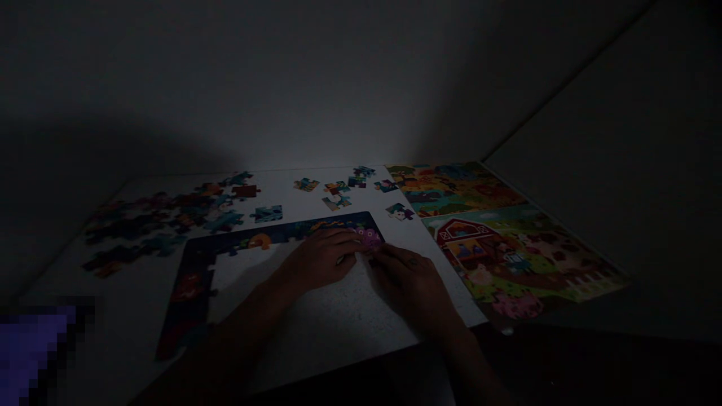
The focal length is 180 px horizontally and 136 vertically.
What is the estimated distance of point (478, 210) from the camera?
403 mm

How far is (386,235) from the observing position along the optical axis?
328mm

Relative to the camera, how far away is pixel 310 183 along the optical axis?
1.341 ft

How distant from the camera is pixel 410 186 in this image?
1.434 feet

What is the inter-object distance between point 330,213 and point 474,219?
0.310m

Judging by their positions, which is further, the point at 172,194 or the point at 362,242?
the point at 172,194

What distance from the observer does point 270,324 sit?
0.210 metres

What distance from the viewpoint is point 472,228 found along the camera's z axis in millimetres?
361

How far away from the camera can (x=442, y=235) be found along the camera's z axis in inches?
13.41

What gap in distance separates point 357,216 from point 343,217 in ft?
0.096

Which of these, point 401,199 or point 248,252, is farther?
point 401,199

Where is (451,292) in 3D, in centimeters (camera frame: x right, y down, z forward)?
(14.2, 17.9, 26.7)

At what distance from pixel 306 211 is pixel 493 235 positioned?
14.95 inches

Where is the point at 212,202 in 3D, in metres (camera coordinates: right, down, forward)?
(-0.286, -0.003, 0.346)

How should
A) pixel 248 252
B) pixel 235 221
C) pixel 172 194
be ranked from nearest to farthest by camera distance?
pixel 248 252 → pixel 235 221 → pixel 172 194

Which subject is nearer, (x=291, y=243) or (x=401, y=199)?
(x=291, y=243)

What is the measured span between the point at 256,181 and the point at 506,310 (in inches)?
21.30

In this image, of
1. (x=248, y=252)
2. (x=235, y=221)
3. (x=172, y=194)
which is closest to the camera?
(x=248, y=252)

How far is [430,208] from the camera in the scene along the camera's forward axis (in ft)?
1.281

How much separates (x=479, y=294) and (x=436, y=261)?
3.16 inches

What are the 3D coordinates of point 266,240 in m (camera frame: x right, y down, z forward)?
(-0.156, 0.083, 0.297)

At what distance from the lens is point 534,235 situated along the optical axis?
1.214ft

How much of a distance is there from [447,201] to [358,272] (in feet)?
0.955
